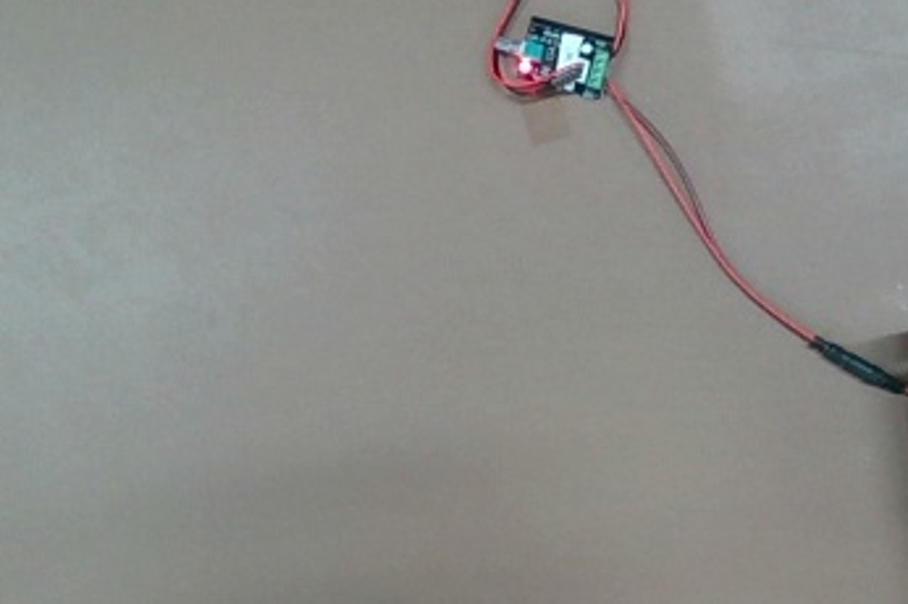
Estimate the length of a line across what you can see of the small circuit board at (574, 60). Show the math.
Actual size: about 4.9 cm
Edge pixels: (524, 47), (608, 70)
Apparent size = sqrt((608 - 524)^2 + (70 - 47)^2) = 87 px
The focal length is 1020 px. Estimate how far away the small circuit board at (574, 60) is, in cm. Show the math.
Distance from the camera = focal length * actual size / apparent size = 1020 * 4.9 / 87 = 57.4 cm
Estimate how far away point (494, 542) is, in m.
0.63
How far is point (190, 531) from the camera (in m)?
0.64
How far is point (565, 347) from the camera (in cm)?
60.5
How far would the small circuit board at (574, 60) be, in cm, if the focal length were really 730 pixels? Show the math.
Distance from the camera = focal length * actual size / apparent size = 730 * 4.9 / 87 = 41.1 cm
